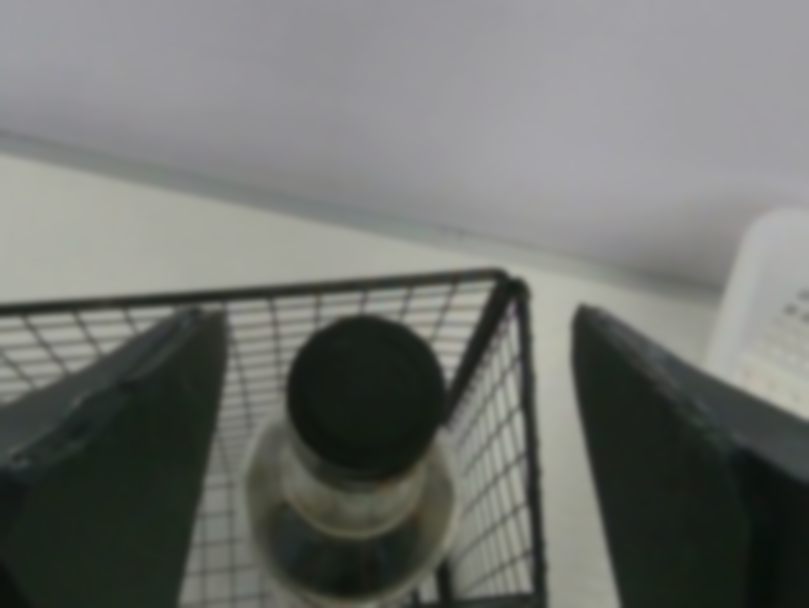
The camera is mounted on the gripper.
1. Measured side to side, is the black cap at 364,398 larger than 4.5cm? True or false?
False.
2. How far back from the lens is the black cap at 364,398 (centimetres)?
15.1cm.
